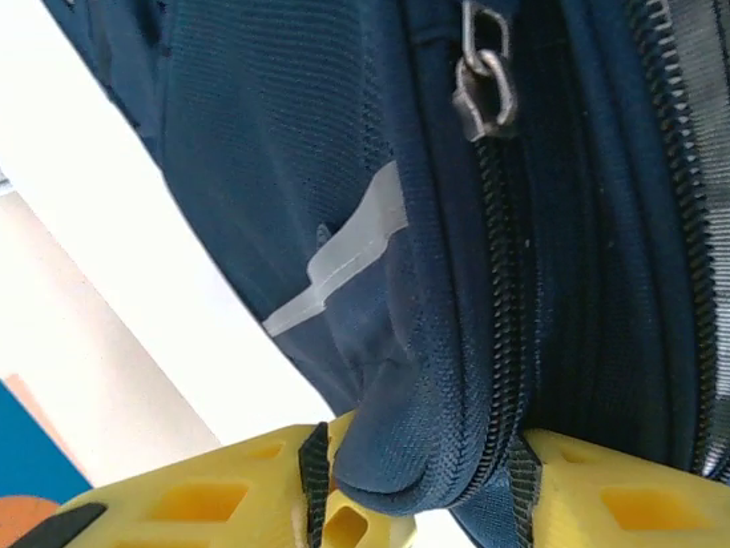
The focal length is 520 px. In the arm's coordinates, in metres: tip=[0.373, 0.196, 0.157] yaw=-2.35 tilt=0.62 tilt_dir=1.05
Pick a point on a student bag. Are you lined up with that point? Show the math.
Student bag: at (431, 435)
Going straight down, the gripper lands at: (422, 450)
Error right in the image: about 0.001 m
Error up in the image: about 0.007 m
Image right, in the arm's axes = (cos(yaw), sin(yaw)) = (cos(-2.35), sin(-2.35)) = (-0.703, -0.711)
Image up, in the arm's axes = (-sin(yaw), cos(yaw)) = (0.711, -0.703)
Move = error right * image right + error up * image up = 0.001 * (-0.703, -0.711) + 0.007 * (0.711, -0.703) = (0.004, -0.006) m
Goal = tip + move = (0.373, 0.196) + (0.004, -0.006) = (0.377, 0.190) m
Distance to move = sqrt(0.004^2 + (-0.006)^2) = 0.007 m
Lined up (within 0.02 m)? 0.007 < 0.02, so yes
